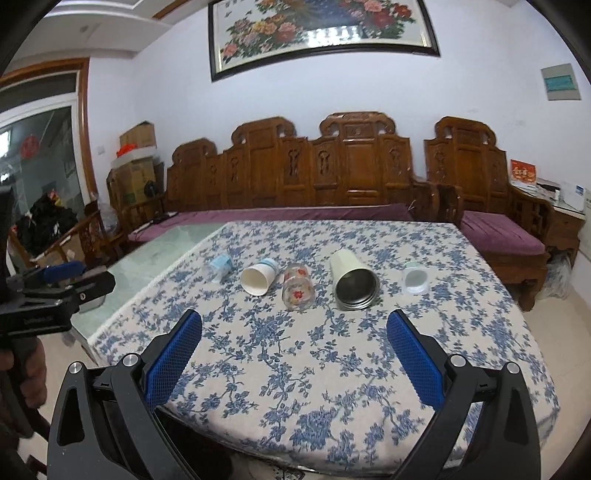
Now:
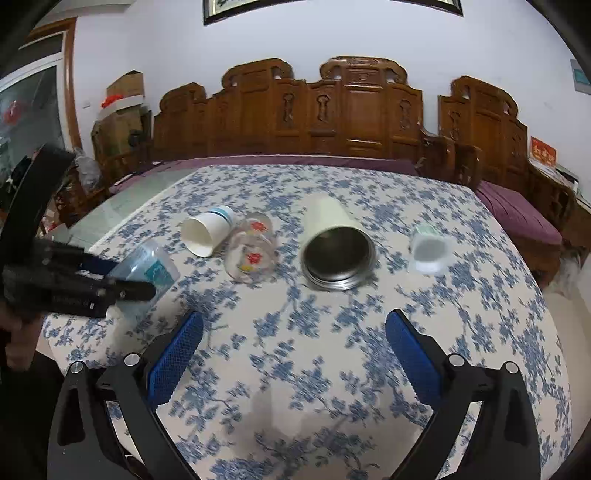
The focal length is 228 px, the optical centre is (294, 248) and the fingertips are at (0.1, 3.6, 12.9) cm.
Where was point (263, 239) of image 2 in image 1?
[307, 281]
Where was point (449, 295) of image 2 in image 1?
[431, 305]
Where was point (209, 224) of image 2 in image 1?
[265, 272]
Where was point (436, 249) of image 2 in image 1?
[420, 277]
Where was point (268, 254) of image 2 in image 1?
[309, 291]
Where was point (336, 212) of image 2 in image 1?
[351, 259]
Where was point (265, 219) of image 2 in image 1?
[303, 267]
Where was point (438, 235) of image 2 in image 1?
[423, 267]
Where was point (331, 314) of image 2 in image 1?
[356, 323]
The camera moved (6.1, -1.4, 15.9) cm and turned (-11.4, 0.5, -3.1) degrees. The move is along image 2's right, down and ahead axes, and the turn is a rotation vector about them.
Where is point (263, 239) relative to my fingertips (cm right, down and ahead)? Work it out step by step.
Same point in image 1: (307, 281)
Lens distortion: small
Corrected for the turn = (307, 281) rotated by (11.4, -0.5, 3.1) degrees = (304, 236)
Parallax in x = 304 - 263 = 41 px
Pixels from centre = 304 - 294 = 10 px
Depth = (focal length * move right - pixels from centre * move ahead) / parallax = (228 * 6.1 - 10 * 15.9) / 41 = (1390.8 - 159) / 41 = 1231.8 / 41 = 30.0 cm
Right of the camera = (x - centre x) * depth / focal length = (263 - 294) * 30.0 / 228 = -4.1 cm
Down from the camera = (y - centre y) * depth / focal length = (239 - 248) * 30.0 / 228 = -1.2 cm
Offset = (right, down, depth) - fingertips = (-4.1, -1.2, 30.0) - (0.1, 3.6, 12.9) = (-4.2, -4.8, 17.1) cm
Between the fingers? no
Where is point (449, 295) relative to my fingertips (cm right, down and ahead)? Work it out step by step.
Same point in image 1: (431, 305)
Lens distortion: too large to triangulate
Depth by eye: about 25.6 cm
Right of the camera: about 21.3 cm
Down from the camera: about 6.4 cm
Offset = (right, down, depth) - fingertips = (21.3, 6.4, 25.6) - (0.1, 3.6, 12.9) = (21.2, 2.8, 12.7) cm
Between the fingers? no
